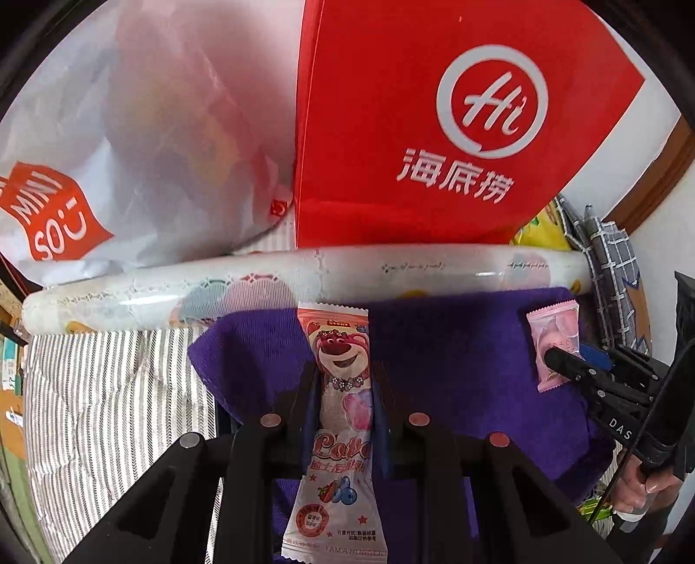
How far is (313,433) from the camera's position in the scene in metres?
0.086

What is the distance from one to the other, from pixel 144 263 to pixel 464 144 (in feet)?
0.731

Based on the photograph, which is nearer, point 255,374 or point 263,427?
point 263,427

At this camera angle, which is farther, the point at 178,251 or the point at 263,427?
the point at 178,251

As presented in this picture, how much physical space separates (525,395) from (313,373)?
19.4 cm

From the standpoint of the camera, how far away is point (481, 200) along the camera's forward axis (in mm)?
182

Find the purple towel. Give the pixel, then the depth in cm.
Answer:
(456, 347), 18.8 cm

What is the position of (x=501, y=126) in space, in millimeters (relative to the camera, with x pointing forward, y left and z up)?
(121, -102, 113)

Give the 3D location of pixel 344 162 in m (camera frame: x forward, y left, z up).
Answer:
(0.152, -0.001, 0.087)

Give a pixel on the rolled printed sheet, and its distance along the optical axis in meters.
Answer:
(391, 269), 0.168 meters

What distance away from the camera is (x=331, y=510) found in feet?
0.233

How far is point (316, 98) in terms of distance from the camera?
0.359 ft

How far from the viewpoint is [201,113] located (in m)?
0.107

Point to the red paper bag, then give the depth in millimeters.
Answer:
[434,130], 131 millimeters

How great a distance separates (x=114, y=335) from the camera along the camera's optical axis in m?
0.151

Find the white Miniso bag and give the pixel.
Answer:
(130, 130)

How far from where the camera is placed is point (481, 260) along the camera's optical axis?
0.188 metres

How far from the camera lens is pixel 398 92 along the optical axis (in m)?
0.109

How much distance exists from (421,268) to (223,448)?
15.4 cm

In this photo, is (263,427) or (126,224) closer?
(263,427)

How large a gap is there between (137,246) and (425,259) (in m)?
0.189
